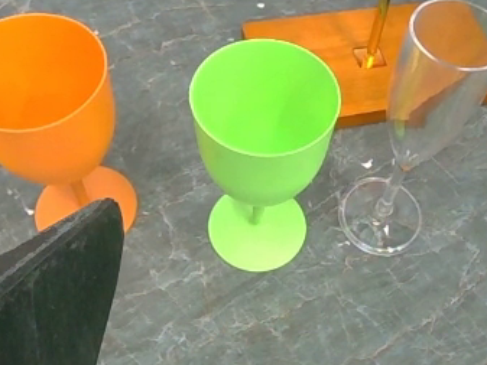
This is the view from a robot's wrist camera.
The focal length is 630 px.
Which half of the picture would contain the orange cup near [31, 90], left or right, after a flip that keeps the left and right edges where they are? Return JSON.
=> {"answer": "left"}
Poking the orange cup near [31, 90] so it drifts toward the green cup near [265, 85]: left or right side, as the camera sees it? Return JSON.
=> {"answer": "left"}
